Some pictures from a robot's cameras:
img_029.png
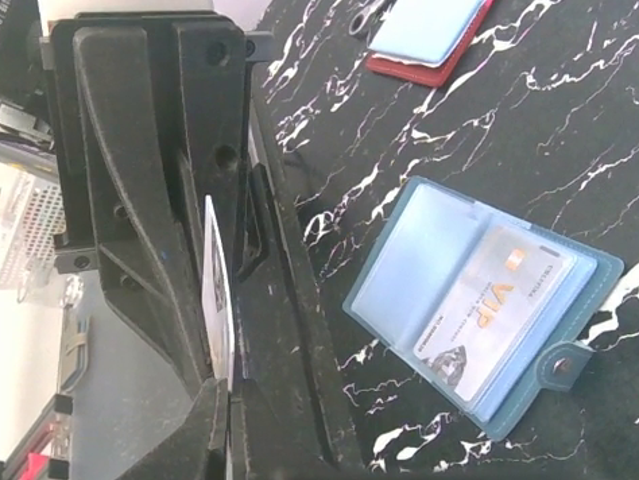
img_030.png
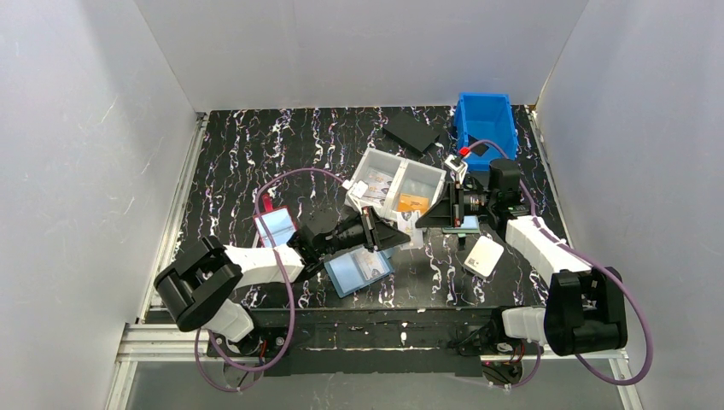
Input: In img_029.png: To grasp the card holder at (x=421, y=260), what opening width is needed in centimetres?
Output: 10.2 centimetres
